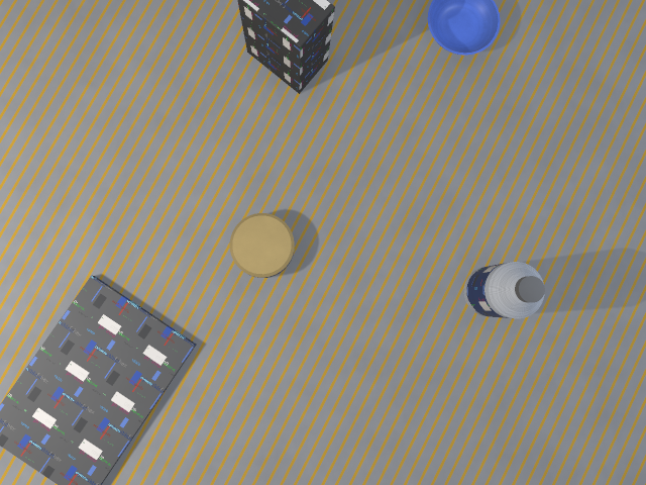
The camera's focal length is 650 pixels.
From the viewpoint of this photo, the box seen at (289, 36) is 74 centimeters away.
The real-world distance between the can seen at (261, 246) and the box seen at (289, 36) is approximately 27 centimeters.
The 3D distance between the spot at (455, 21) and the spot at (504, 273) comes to 38 centimeters.
